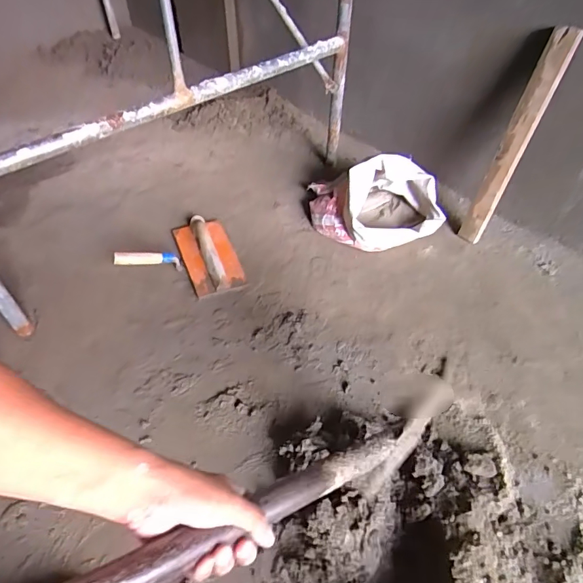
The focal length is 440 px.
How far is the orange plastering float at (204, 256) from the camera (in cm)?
138.3
